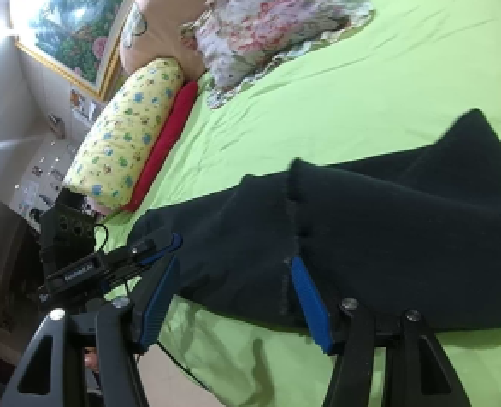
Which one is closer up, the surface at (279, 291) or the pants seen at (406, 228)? That's the pants seen at (406, 228).
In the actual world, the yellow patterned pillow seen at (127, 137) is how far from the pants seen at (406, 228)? Somewhere around 66.9 cm.
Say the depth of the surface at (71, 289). Somewhere near 15.4 cm.
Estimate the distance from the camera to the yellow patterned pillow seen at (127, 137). About 57.6 cm from the camera.
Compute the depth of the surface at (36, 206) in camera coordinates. It's 204.5 cm away.
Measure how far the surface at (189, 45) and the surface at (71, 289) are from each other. Around 70.3 cm.
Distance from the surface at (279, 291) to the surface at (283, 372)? It's about 7.2 cm.
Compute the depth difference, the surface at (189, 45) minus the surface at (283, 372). 42.1 cm behind.
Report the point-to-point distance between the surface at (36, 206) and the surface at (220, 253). Somewhere around 328.0 cm.
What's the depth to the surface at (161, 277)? About 9.5 cm from the camera.
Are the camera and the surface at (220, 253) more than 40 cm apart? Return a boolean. False
